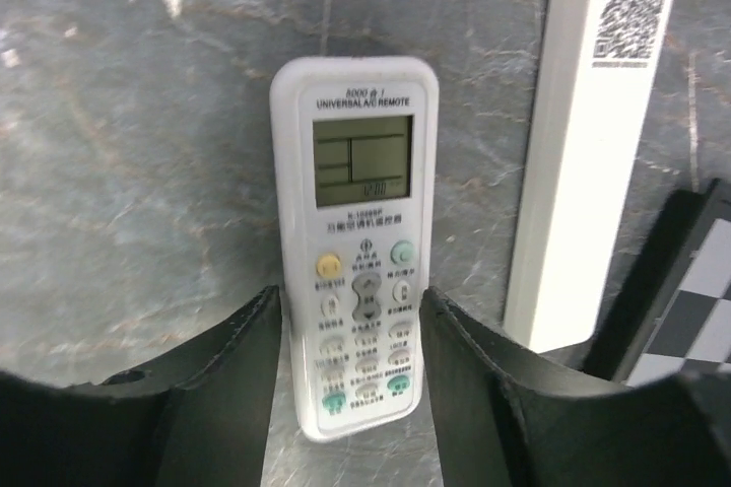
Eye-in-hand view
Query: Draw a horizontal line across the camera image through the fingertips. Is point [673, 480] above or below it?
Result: below
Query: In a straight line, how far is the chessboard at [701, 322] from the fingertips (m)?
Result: 0.192 meters
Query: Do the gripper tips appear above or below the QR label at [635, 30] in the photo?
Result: below
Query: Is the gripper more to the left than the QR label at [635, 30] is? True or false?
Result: true
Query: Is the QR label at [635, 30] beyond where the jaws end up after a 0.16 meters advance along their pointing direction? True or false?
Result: false
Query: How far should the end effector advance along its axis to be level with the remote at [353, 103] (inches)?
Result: 1.0 inches
